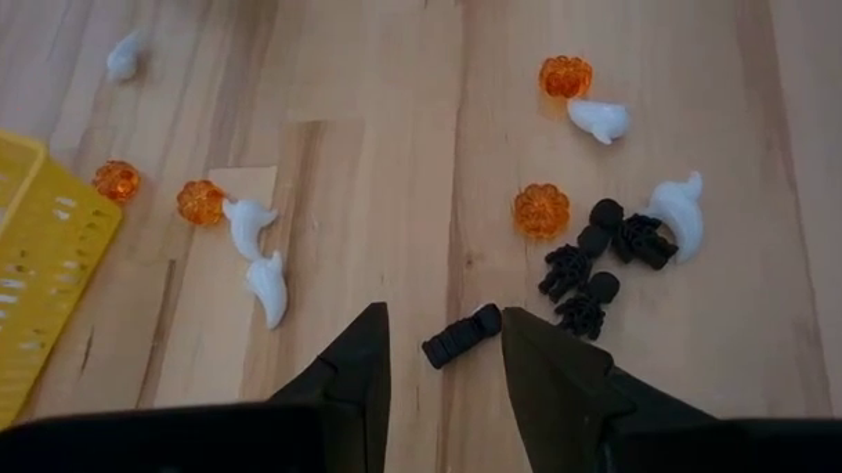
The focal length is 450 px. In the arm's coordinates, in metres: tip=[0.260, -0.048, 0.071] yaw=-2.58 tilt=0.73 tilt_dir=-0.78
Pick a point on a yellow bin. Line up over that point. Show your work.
Yellow bin: at (53, 221)
Where the gripper would land: (492, 365)
Error right in the picture ≈ -0.196 m
Error up in the picture ≈ 0.064 m
Picture right, in the arm's axes = (cos(yaw), sin(yaw)) = (cos(-2.58), sin(-2.58)) = (-0.846, -0.533)
Picture up, in the arm's axes = (-sin(yaw), cos(yaw)) = (0.533, -0.846)
Move = error right × picture right + error up × picture up = -0.196 × (-0.846, -0.533) + 0.064 × (0.533, -0.846) = (0.200, 0.050) m
Target = tip + move = (0.260, -0.048) + (0.200, 0.050) = (0.460, 0.002) m
Length of the move = √(0.200² + 0.050²) = 0.206 m
Lined up before moving (within 0.02 m)? 0.206 ≥ 0.02, so no
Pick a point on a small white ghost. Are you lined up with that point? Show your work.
Small white ghost: at (267, 285)
Where the gripper would land: (492, 365)
Error right in the picture ≈ -0.098 m
Error up in the picture ≈ 0.036 m
Picture right, in the arm's axes = (cos(yaw), sin(yaw)) = (cos(-2.58), sin(-2.58)) = (-0.846, -0.533)
Picture up, in the arm's axes = (-sin(yaw), cos(yaw)) = (0.533, -0.846)
Move = error right × picture right + error up × picture up = -0.098 × (-0.846, -0.533) + 0.036 × (0.533, -0.846) = (0.102, 0.022) m
Target = tip + move = (0.260, -0.048) + (0.102, 0.022) = (0.362, -0.026) m
Length of the move = √(0.102² + 0.022²) = 0.104 m
Lined up (within 0.02 m)? 0.104 ≥ 0.02, so no
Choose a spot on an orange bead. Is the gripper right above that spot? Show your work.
Orange bead: at (541, 202)
Where the gripper would land: (492, 365)
Error right in the picture ≈ 0.024 m
Error up in the picture ≈ 0.064 m
Picture right, in the arm's axes = (cos(yaw), sin(yaw)) = (cos(-2.58), sin(-2.58)) = (-0.846, -0.533)
Picture up, in the arm's axes = (-sin(yaw), cos(yaw)) = (0.533, -0.846)
Move = error right × picture right + error up × picture up = 0.024 × (-0.846, -0.533) + 0.064 × (0.533, -0.846) = (0.014, -0.067) m
Target = tip + move = (0.260, -0.048) + (0.014, -0.067) = (0.274, -0.115) m
Length of the move = √(0.014² + (-0.067)²) = 0.068 m
Lined up (within 0.02 m)? 0.068 ≥ 0.02, so no
